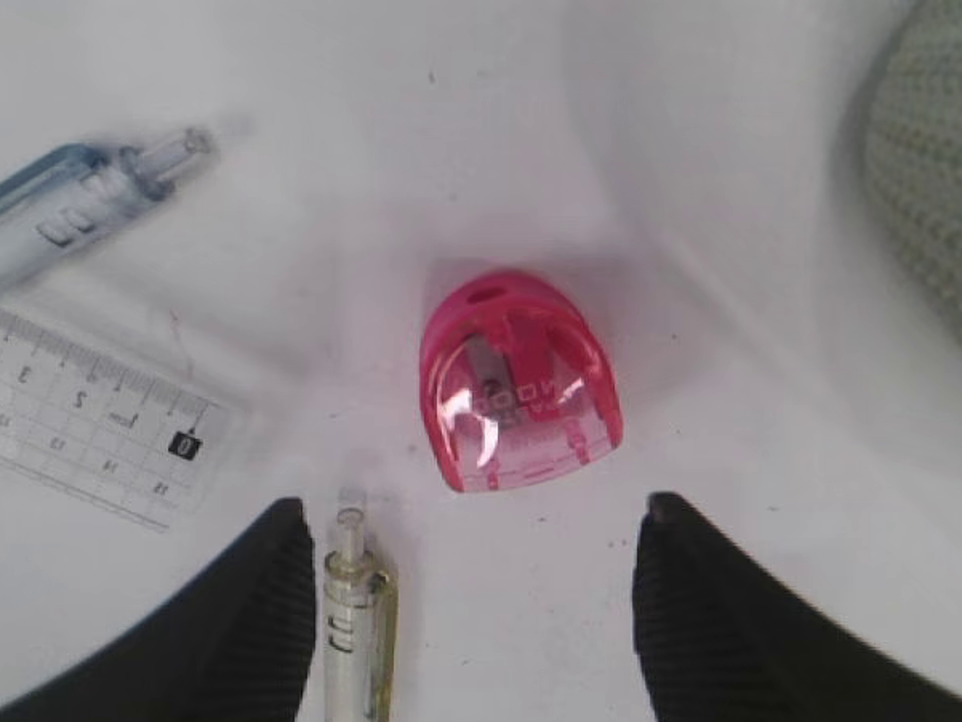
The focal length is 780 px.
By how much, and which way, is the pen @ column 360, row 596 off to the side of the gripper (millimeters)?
Roughly 23 mm to the left.

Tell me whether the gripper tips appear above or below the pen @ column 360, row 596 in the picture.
The gripper tips appear above the pen @ column 360, row 596 in the picture.

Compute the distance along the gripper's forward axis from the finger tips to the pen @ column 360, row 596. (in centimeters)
Roughly 3.2 cm ahead of the tips.

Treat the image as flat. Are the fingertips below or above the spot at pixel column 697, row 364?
In the image, the fingertips are below the spot at pixel column 697, row 364.

